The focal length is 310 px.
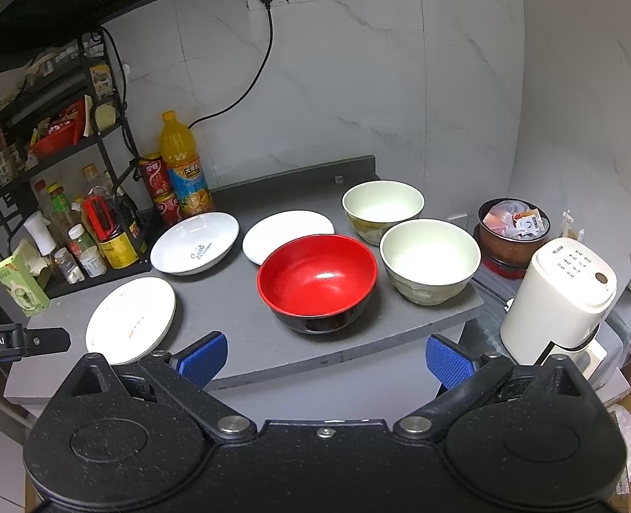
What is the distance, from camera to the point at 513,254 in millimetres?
691

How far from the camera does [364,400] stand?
0.47 meters

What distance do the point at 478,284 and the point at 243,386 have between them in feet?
2.11

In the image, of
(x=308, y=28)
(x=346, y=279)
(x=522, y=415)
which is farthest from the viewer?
(x=308, y=28)

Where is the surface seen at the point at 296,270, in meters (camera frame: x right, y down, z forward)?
(-0.028, 0.021, 0.461)

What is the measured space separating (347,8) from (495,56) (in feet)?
1.49

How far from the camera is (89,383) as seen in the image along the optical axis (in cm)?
6.8

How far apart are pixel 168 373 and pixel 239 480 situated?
0.05 m

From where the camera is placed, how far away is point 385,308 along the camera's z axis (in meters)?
0.43

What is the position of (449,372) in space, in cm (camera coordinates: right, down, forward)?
(5.0, 4.4, 10.2)

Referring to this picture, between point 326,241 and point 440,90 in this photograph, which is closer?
point 326,241

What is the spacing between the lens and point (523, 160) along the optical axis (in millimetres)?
811

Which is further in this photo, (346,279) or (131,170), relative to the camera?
(131,170)

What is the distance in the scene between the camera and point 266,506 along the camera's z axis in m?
0.04

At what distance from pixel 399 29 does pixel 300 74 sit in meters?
0.27

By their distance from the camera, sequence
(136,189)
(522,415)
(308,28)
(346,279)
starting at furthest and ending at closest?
(136,189) → (308,28) → (346,279) → (522,415)

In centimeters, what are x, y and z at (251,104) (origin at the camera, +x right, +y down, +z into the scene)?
(-14.6, -33.9, 61.7)

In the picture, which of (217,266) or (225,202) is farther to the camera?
(225,202)

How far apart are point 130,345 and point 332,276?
34.8 centimetres

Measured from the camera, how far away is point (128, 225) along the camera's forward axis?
1.785 ft

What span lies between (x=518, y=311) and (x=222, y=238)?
24.73 inches

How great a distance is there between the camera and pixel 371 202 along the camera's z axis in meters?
0.58

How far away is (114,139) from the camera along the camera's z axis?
1.859 ft
